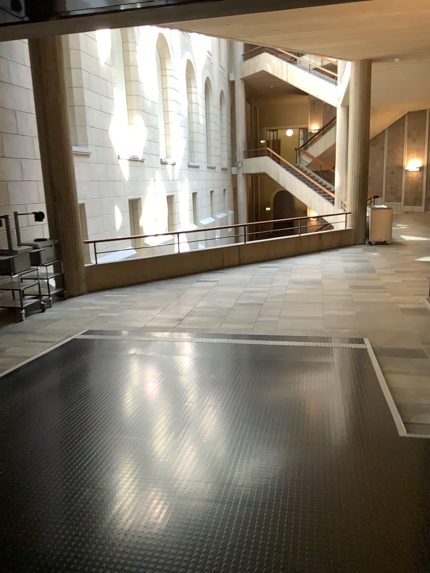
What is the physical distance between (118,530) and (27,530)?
0.45 metres

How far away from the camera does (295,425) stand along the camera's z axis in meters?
3.37

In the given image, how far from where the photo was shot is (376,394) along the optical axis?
3.92 metres

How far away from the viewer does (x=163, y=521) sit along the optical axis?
2.36 meters

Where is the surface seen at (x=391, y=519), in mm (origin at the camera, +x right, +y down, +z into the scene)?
(878, 1181, 2348)

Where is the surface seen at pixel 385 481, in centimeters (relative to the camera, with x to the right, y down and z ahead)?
(96, 112, 266)

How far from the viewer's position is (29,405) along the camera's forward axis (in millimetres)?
3744

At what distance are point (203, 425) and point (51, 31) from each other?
2.95 metres

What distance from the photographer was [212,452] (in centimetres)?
304

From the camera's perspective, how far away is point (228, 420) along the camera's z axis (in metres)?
3.48

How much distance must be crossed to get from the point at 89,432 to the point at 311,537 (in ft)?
5.63

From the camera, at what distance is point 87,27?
10.9 ft

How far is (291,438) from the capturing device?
3.17 metres

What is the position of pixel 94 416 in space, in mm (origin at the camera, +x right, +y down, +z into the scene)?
(-894, 1015, 3543)

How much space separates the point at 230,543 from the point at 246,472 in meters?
0.60

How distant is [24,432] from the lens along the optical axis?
11.0 ft
